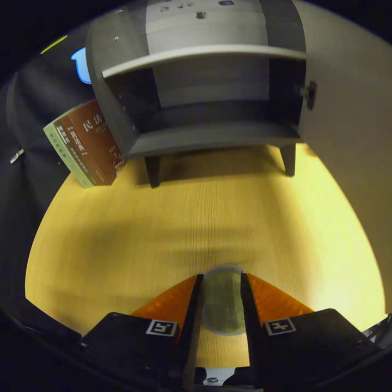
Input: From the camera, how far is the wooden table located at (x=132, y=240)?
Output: 30.0 cm
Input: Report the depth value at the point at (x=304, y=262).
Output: 20.6 cm
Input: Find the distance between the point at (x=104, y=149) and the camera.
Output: 40.2 cm
